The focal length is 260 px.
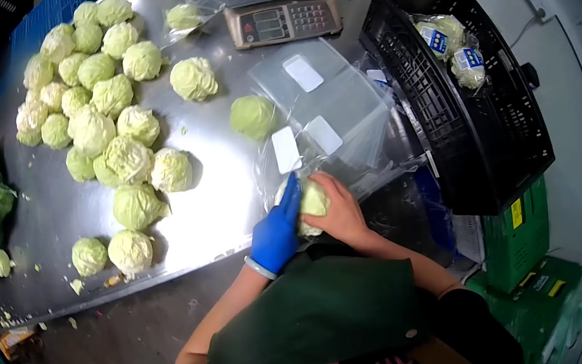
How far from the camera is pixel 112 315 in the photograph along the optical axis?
4.649 ft

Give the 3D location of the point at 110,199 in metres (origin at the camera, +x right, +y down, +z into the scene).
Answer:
(-0.566, 0.048, 0.677)

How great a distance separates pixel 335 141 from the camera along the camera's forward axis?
704 mm

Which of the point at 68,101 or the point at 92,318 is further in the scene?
the point at 92,318

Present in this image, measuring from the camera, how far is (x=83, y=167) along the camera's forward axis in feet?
1.92

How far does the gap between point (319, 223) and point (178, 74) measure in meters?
0.50

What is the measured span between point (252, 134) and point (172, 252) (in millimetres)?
424

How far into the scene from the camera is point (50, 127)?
566mm

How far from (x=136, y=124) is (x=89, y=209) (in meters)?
0.37

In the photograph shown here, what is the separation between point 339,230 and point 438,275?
0.668 ft

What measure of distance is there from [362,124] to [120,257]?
0.76 meters

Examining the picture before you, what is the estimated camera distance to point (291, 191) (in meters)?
0.47

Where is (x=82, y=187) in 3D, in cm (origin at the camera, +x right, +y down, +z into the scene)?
(-70.3, 0.6, 67.5)

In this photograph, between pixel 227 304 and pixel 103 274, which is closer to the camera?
pixel 227 304

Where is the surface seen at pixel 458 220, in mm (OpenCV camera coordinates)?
(982, 195, 1255)

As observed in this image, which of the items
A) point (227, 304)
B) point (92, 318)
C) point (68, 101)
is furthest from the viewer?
point (92, 318)

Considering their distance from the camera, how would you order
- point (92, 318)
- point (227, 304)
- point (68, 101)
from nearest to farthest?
point (227, 304), point (68, 101), point (92, 318)

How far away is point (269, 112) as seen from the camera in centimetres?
61.3

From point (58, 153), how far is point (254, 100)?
2.495 feet

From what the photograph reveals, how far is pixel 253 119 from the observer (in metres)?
0.59

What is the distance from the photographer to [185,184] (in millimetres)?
612

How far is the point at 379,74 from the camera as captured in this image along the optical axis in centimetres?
72.4
